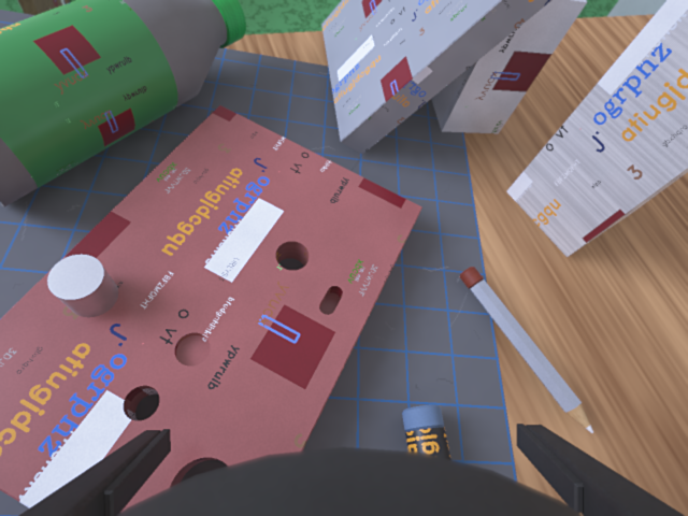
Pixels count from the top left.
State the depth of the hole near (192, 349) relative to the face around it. roughly 0.3 centimetres
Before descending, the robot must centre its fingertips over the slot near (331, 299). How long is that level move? roughly 5.9 centimetres
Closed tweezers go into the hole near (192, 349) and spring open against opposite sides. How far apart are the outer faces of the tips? roughly 1.3 centimetres
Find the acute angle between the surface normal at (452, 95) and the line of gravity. roughly 90°
